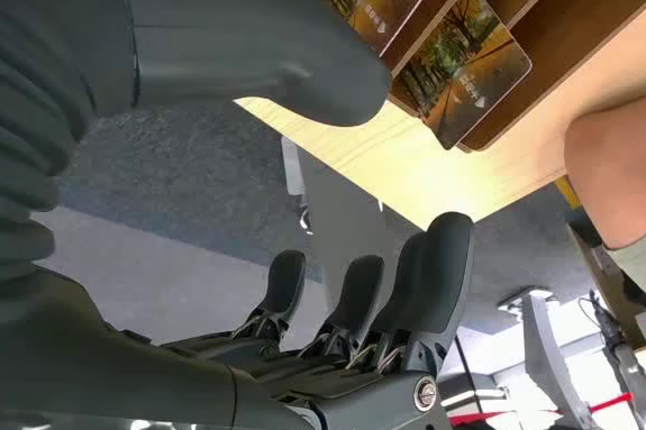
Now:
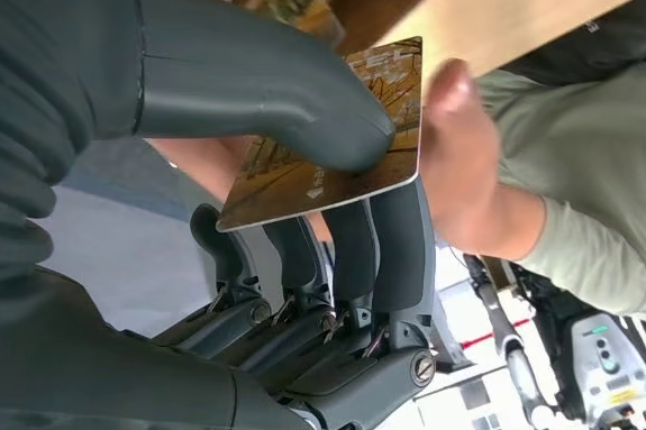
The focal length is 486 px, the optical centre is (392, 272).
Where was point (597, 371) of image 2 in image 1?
out of view
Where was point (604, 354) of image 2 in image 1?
out of view
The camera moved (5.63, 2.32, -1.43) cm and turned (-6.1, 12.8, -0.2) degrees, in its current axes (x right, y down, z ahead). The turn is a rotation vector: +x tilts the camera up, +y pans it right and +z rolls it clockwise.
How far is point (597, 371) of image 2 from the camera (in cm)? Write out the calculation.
Match in image 1: out of view, so can't triangulate
Estimated depth ≈ 174.3 cm
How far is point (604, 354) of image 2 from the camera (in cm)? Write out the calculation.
Match in image 1: out of view, so can't triangulate
Estimated depth ≈ 176.2 cm
